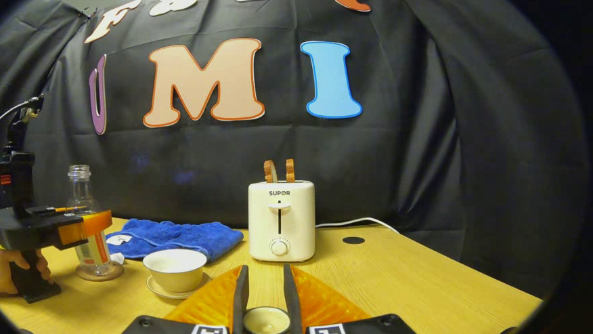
Question: Say the depth of the small teacup lid @ [267, 322].
Answer: The depth is 8.7 cm.

Question: From where this photo was taken, how far away is the bottle @ [93, 254]?
Answer: The camera is 19.1 cm from the bottle @ [93, 254].

Question: Depth estimate for point [181, 87], please.
Answer: The camera is 54.4 cm from point [181, 87].

Question: How far away does point [417, 303] sit from the point where this was shot?
Answer: Around 20.0 cm.

Question: How far away does point [325, 273] sit from the point where this was shot?
Answer: 33.3 cm, roughly.

Question: From this vantage point, how far off is point [134, 236]?
Answer: That's 40.1 cm.

Question: is point [349, 148] closer than 30 cm to the camera
Reply YES or NO.
Answer: NO

Question: Could you tell me how far apart the small teacup lid @ [267, 322] and the bottle @ [93, 254] really are?
Answer: That's roughly 31.7 cm.

